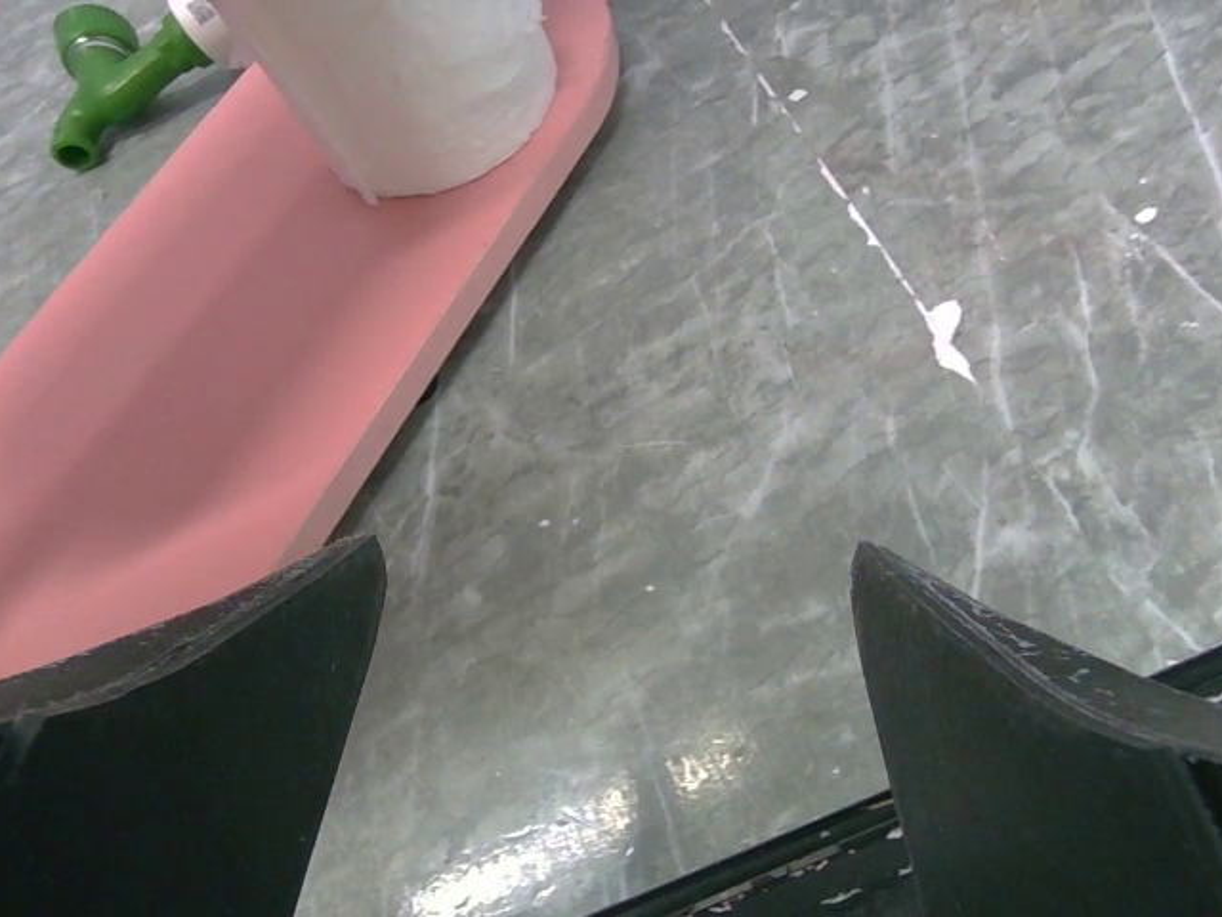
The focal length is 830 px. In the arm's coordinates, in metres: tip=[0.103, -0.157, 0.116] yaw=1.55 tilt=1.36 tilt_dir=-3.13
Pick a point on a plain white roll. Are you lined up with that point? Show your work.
Plain white roll: pixel (409, 77)
Going straight down, the gripper lands at: (690, 689)
Gap right in the picture ≈ -0.083 m
Gap up in the picture ≈ 0.189 m
Picture right, in the arm's axes = (cos(yaw), sin(yaw)) = (cos(1.55), sin(1.55)) = (0.021, 1.000)
Picture up, in the arm's axes = (-sin(yaw), cos(yaw)) = (-1.000, 0.021)
Move = gap right × picture right + gap up × picture up = -0.083 × (0.021, 1.000) + 0.189 × (-1.000, 0.021) = (-0.191, -0.079) m
New position = tip + move = (0.103, -0.157) + (-0.191, -0.079) = (-0.088, -0.236) m
Distance to move = √((-0.191)² + (-0.079)²) = 0.207 m
Lined up (within 0.02 m)? 0.207 ≥ 0.02, so no
